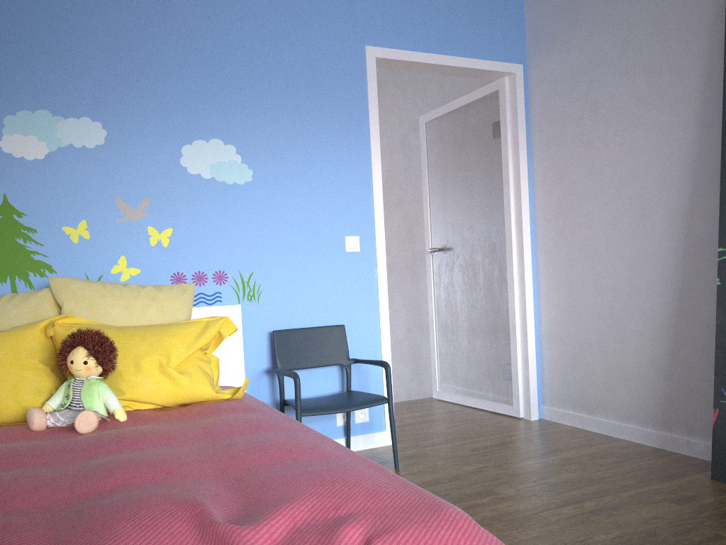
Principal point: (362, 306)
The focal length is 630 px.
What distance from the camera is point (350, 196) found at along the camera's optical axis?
130 inches

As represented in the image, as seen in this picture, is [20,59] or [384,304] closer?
[20,59]

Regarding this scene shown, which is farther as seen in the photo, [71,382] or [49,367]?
[49,367]

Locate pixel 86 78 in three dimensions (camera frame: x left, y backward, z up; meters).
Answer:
(1.22, -2.76, 1.00)

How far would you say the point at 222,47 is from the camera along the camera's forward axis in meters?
3.01

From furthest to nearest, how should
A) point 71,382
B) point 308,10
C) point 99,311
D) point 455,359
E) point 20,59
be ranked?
point 455,359 > point 308,10 > point 20,59 > point 99,311 > point 71,382

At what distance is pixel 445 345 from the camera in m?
4.49

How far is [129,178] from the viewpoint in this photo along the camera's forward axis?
2839 mm

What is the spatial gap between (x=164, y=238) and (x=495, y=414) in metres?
2.32

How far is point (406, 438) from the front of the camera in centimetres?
350

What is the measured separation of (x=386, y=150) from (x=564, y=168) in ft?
7.37

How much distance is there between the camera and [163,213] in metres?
2.90

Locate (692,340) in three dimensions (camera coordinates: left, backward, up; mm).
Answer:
(-1502, -2863, -151)

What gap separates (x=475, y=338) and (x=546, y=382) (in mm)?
599

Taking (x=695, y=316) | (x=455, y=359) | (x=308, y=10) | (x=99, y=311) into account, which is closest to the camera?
(x=99, y=311)

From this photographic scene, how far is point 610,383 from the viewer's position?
3325 mm

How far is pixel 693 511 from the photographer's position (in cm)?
224

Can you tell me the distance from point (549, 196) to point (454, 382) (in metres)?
1.47

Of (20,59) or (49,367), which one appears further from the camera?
(20,59)

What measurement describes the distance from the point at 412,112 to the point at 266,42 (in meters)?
2.13

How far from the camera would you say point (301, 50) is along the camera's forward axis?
10.4ft

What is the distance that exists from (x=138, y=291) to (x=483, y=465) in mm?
1727

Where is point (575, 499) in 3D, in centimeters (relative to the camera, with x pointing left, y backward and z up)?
(-82, -242, -74)
